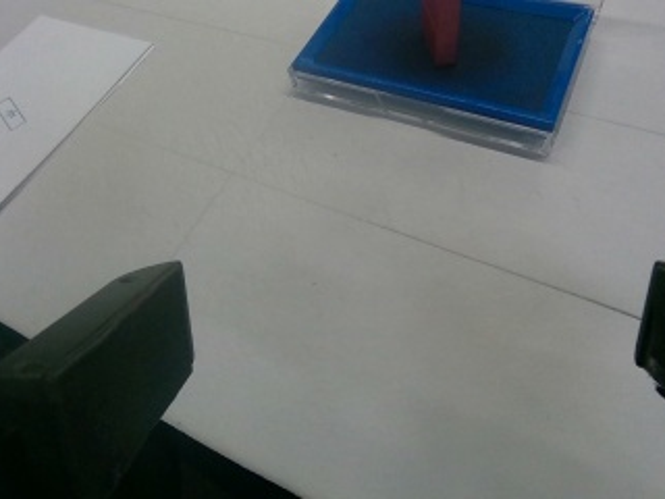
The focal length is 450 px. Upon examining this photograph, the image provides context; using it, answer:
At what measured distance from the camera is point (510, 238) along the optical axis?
0.184m

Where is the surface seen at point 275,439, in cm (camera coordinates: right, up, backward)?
(-2.0, -6.9, -16.5)

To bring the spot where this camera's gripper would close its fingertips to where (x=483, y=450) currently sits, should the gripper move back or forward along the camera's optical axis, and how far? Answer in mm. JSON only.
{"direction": "forward", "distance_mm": 39}

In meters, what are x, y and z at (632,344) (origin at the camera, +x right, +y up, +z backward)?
(0.110, -0.035, -0.155)

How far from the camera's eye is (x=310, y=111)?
0.239 metres

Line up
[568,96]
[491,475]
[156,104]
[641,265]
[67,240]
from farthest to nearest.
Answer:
[156,104] > [67,240] > [568,96] > [641,265] > [491,475]

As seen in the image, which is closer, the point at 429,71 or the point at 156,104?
the point at 429,71

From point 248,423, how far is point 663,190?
19.5 cm

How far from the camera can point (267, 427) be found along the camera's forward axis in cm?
16.8

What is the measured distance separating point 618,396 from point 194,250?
0.593 ft

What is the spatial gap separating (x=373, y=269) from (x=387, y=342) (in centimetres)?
3.2

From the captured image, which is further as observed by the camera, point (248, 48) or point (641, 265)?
point (248, 48)

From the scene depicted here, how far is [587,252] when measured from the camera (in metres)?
0.175

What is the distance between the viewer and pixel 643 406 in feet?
0.479

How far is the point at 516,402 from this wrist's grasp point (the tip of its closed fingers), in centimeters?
7.9

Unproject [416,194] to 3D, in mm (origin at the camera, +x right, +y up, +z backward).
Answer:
(38, 25, -203)

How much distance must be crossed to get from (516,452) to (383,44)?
0.643 feet

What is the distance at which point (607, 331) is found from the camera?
15.9 centimetres

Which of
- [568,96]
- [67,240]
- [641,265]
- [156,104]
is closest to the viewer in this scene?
[641,265]

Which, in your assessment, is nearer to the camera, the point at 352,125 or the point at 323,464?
the point at 323,464

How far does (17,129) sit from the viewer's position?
274mm

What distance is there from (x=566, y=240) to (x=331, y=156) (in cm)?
11.4

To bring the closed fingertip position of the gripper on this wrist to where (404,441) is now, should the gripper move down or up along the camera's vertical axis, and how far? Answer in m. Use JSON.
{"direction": "down", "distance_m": 0.061}

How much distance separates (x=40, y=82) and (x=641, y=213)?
340mm

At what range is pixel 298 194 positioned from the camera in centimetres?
21.5

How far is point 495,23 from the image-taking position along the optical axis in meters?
0.223

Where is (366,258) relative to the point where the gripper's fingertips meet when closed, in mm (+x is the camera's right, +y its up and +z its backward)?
(-4, 2, -81)
